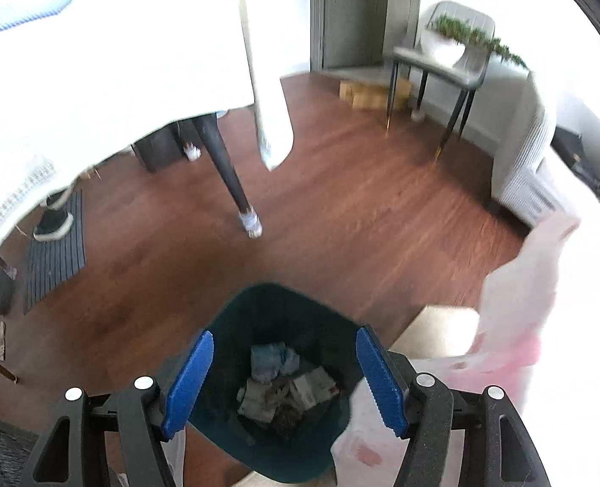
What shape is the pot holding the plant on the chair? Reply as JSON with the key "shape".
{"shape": "rounded bowl"}
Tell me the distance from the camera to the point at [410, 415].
0.060 m
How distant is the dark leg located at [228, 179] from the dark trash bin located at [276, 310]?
0.352 m
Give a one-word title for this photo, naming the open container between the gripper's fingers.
Bin
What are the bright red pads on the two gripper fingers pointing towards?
The pads on the gripper fingers are blue, not red.
